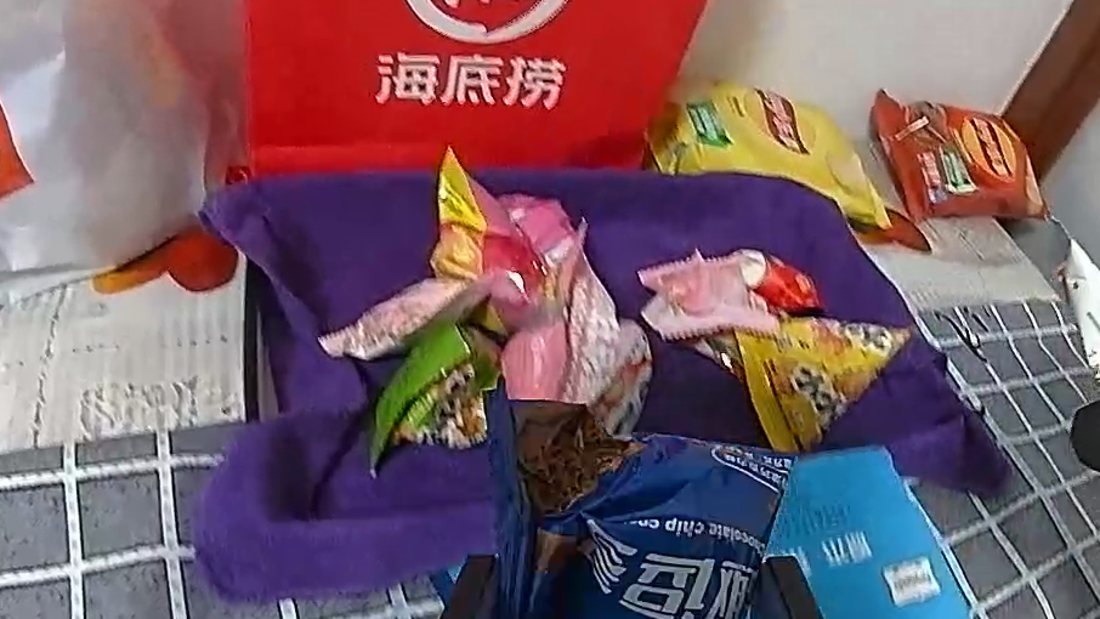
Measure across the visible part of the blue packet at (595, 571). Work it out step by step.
True size ≈ 4.0 cm
Edge pixels: (496, 550), (748, 605)
Size in pixels = sqrt((748 - 496)^2 + (605 - 550)^2) = 258 px
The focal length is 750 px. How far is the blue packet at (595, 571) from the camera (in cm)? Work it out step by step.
Distance from the camera = focal length * true size / size in pixels = 750 * 4.0 / 258 = 11.6 cm
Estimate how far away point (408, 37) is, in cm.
31.5
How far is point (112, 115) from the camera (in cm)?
25.4
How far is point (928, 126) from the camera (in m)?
0.576
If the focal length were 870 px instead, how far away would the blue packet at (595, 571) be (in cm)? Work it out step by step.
Distance from the camera = focal length * true size / size in pixels = 870 * 4.0 / 258 = 13.5 cm
